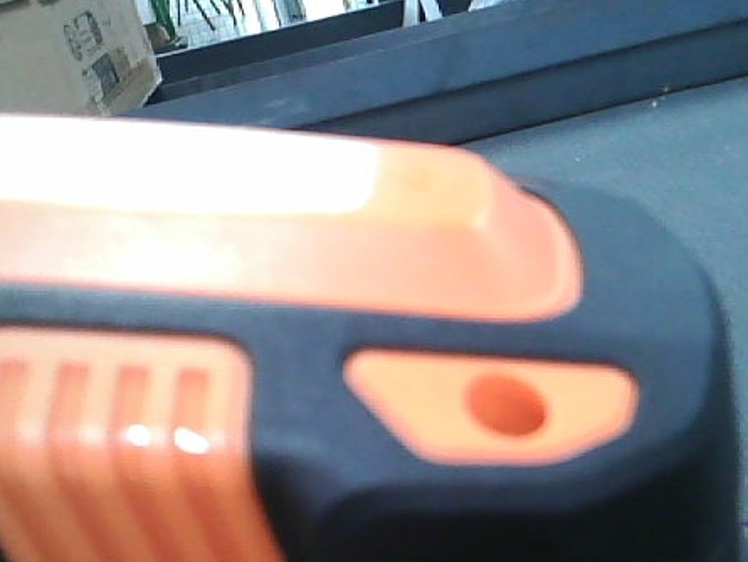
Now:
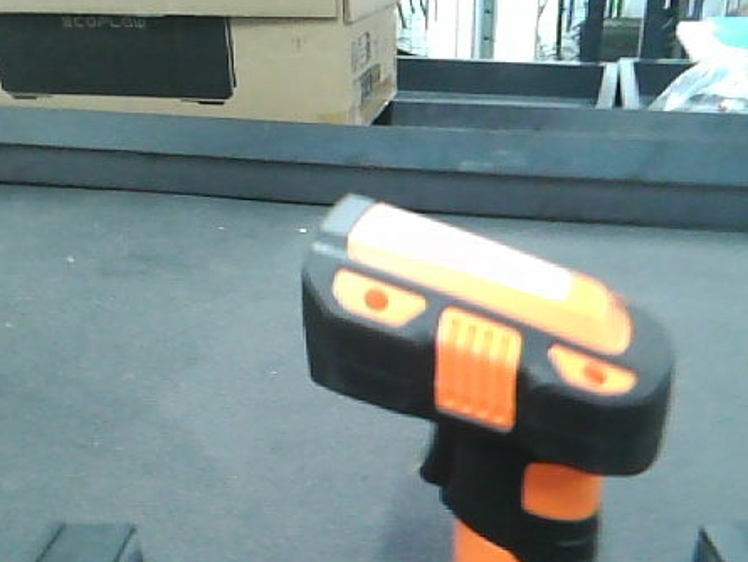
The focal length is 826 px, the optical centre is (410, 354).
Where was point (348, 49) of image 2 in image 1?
[60, 34]
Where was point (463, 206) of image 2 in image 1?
hidden
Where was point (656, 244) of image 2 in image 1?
[486, 157]
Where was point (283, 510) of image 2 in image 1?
out of view
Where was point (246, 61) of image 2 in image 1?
out of view
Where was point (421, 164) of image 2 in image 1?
hidden
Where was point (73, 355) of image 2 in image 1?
out of view
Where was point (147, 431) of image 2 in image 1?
out of view
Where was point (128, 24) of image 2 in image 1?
out of view
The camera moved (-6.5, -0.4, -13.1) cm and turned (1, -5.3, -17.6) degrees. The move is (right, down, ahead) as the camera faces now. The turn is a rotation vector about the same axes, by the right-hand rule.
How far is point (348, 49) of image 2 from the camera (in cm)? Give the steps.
Same point in image 1: (60, 34)
Lens distortion: small
Corrected for the turn = (60, 34) rotated by (-1, 5.3, 17.6) degrees = (253, -17)
Parallax in x = 253 − 348 = -95 px
Pixels from centre = 253 − 410 = -157 px
Depth = (focal length × move right − pixels from centre × move ahead) / parallax = (826 × (-6.5) − (-157) × (-13.1)) / (-95) = (-5369 − 2056.7) / (-95) = -7425.7 / (-95) = 78.2 cm
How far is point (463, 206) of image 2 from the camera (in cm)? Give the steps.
Same point in image 1: hidden, so can't triangulate
Estimated depth ≈ 78.3 cm
